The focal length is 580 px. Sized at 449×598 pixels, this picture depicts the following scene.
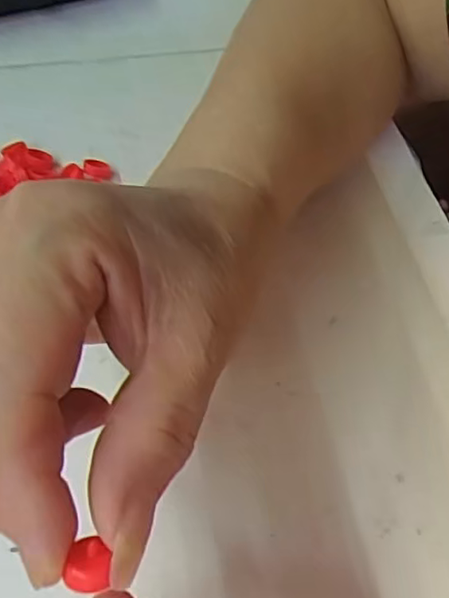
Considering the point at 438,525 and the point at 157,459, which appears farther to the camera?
the point at 438,525

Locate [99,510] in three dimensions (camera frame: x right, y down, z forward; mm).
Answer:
(-25, 44, 120)

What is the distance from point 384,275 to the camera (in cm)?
25.2

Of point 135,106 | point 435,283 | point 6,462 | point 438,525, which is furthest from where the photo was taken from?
point 135,106

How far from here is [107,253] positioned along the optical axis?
131 millimetres

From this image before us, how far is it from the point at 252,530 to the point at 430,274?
139 mm

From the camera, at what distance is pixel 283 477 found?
20.4 centimetres

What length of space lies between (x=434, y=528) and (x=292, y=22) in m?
0.211

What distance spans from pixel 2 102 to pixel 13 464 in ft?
0.861

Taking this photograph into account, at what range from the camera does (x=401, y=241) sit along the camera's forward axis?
26.5 centimetres

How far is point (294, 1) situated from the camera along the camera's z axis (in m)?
0.259

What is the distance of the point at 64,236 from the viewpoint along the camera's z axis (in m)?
0.127

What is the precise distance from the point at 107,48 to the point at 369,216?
19.8 centimetres

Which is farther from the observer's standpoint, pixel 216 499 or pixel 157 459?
pixel 216 499

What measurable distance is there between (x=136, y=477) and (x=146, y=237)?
0.055 meters

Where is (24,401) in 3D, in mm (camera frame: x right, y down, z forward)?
(-38, 20, 116)

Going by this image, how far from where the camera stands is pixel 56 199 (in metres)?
0.132

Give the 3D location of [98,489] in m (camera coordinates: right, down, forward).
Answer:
(-0.026, 0.040, 0.122)

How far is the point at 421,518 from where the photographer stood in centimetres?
19.2

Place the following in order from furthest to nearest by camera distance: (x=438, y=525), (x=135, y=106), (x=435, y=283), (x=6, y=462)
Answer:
(x=135, y=106) > (x=435, y=283) > (x=438, y=525) > (x=6, y=462)

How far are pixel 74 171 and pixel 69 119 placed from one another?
50 millimetres

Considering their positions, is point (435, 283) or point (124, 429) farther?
point (435, 283)

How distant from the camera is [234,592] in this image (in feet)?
0.599
